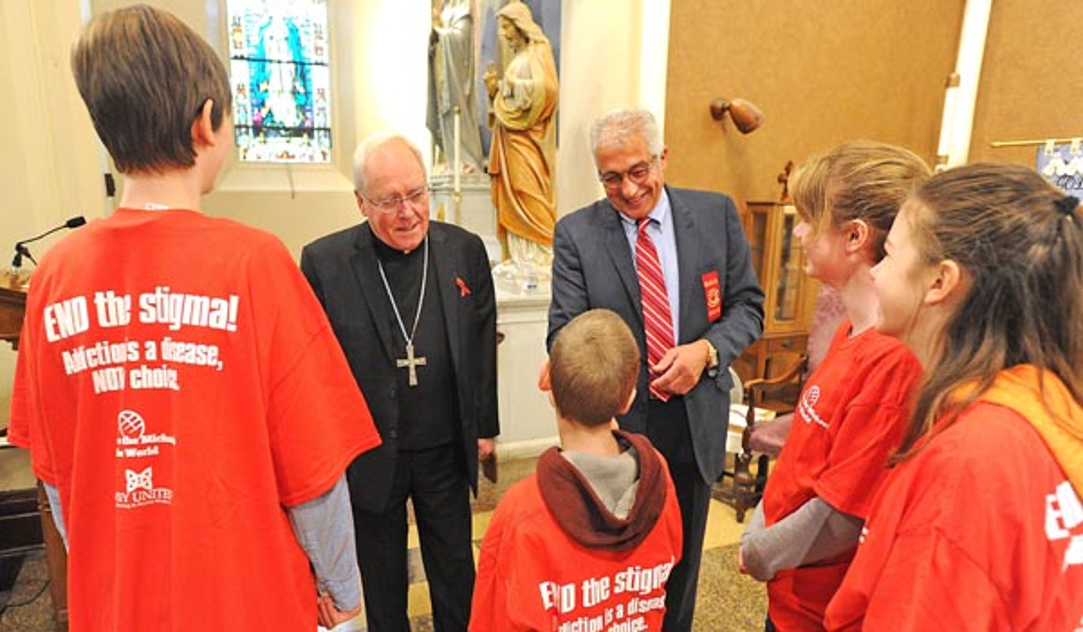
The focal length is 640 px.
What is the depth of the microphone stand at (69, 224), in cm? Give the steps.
Edges: (12, 256), (86, 223)
Actual size ≈ 27.9 cm
Size in pixels = √((86 - 12)² + (256 - 223)²) = 81 px
Depth = focal length · actual size / size in pixels = 640 · 27.9 / 81 = 220.4 cm
